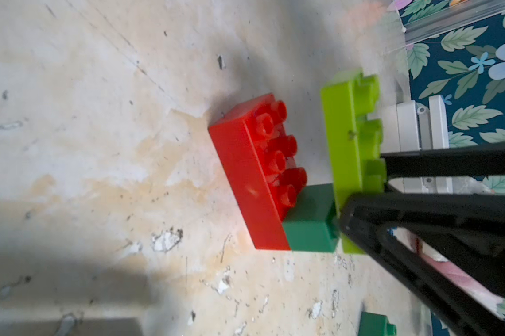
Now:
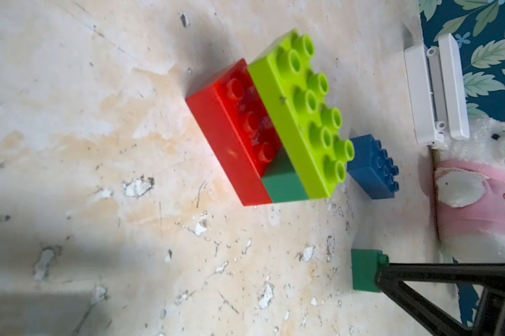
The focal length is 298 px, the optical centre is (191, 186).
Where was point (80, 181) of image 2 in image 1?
[109, 234]
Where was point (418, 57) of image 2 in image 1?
[410, 113]
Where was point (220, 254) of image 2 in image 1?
[239, 314]
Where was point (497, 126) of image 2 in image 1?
[477, 186]
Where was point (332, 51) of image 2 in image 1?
hidden
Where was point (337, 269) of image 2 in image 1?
[340, 325]
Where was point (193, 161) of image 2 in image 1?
[220, 211]
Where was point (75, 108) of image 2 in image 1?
[111, 150]
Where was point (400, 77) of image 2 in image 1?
[393, 129]
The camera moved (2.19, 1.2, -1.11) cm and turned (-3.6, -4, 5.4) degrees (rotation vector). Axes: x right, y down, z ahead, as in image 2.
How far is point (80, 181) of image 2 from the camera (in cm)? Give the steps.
In image 1: (109, 234)
Lens distortion: small
With the camera's turn undone = (109, 234) rotated by (3.6, 4, -5.4) degrees = (135, 221)
Shift in x = 135 - 80 = 55 px
Pixels from centre = 135 - 191 = -56 px
Depth = (focal length * move right - pixels from centre * move ahead) / shift = (298 * 2.19 - (-56) * (-1.11)) / 55 = (652.62 - 62.16) / 55 = 590.46 / 55 = 10.7 cm
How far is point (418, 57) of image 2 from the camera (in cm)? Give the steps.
In image 1: (410, 113)
Lens distortion: small, but non-square pixels can throw off triangulation
Estimated depth ≈ 45.8 cm
